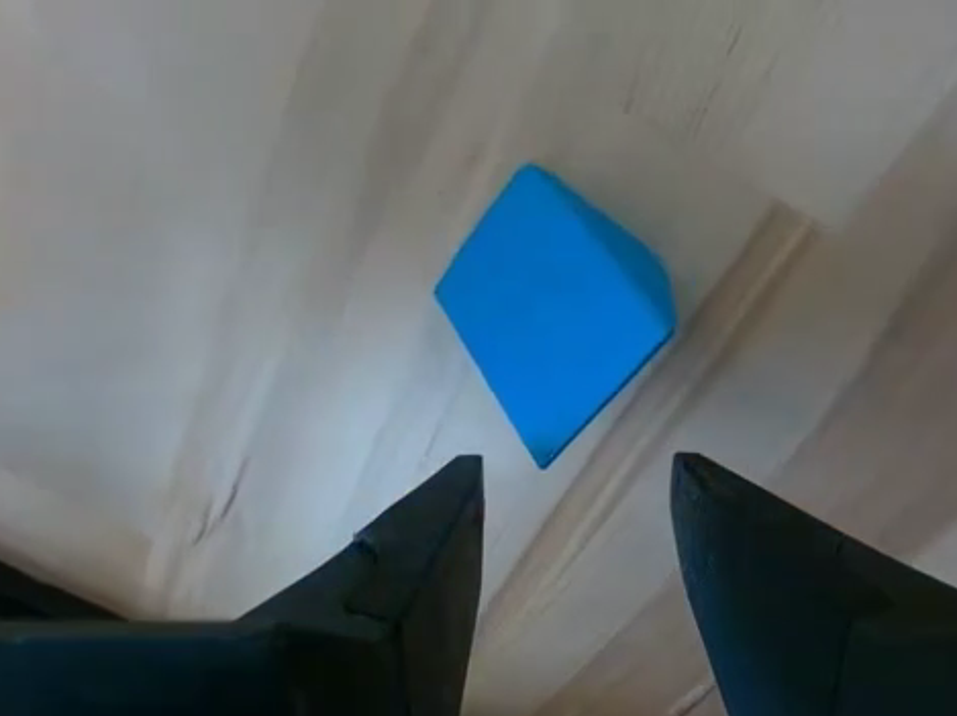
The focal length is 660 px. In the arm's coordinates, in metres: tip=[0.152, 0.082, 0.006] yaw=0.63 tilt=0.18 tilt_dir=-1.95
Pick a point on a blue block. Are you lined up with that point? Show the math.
Blue block: pixel (553, 286)
Spot straight below the gripper: (594, 419)
Offset right in the picture ≈ -0.006 m
Offset up in the picture ≈ 0.033 m
Picture right, in the arm's axes = (cos(yaw), sin(yaw)) = (cos(0.63), sin(0.63)) = (0.808, 0.589)
Picture up, in the arm's axes = (-sin(yaw), cos(yaw)) = (-0.589, 0.808)
Move = offset right × picture right + offset up × picture up = -0.006 × (0.808, 0.589) + 0.033 × (-0.589, 0.808) = (-0.024, 0.023) m
Goal = tip + move = (0.152, 0.082) + (-0.024, 0.023) = (0.128, 0.105) m
Distance to move = √((-0.024)² + 0.023²) = 0.033 m
Lined up (within 0.02 m)? 0.033 ≥ 0.02, so no
